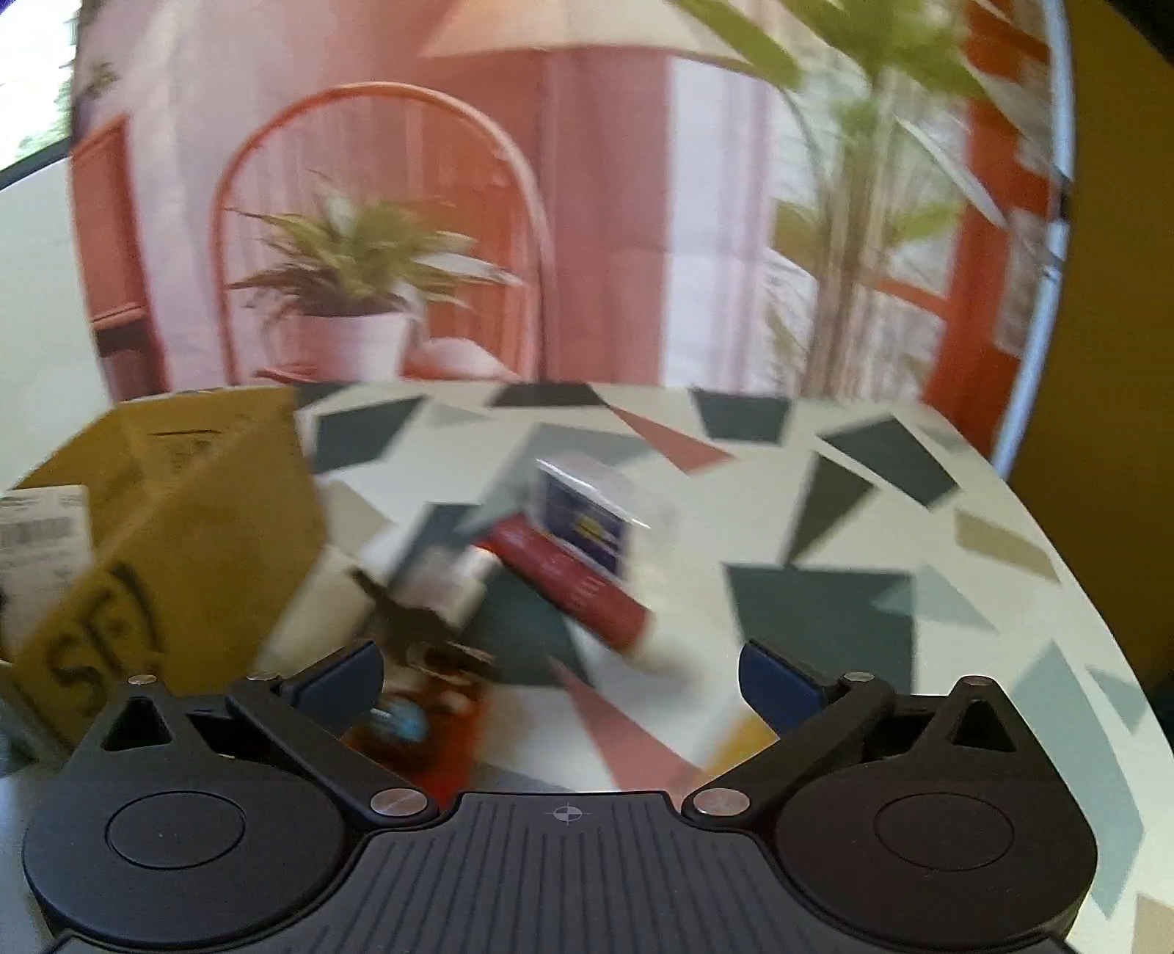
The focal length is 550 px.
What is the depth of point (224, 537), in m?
0.211
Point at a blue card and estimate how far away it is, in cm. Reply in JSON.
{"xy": [588, 518], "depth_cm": 26.6}
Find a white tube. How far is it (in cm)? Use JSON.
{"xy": [452, 580], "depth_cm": 26.7}
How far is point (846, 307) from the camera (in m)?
0.457
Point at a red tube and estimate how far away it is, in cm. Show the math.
Position in the image: (573, 580)
Edge pixels: (551, 603), (582, 562)
Size in pixels = √((582 − 551)² + (603 − 562)²) = 51 px
Physical size ≈ 2.5 cm
Depth = focal length × physical size ÷ size in pixels = 550 × 2.5 ÷ 51 = 27.0 cm
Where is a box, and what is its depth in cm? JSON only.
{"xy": [169, 529], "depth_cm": 17.4}
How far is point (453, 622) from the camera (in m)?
0.249
